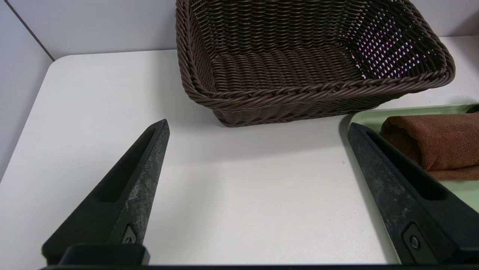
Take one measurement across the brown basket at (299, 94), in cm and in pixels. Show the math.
Actual size ≈ 29.4 cm
Edges: (178, 63), (454, 63)
Size in pixels = 454 − 178 = 276 px
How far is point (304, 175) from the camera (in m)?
0.291
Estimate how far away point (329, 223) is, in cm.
26.3
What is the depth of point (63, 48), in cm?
37.7
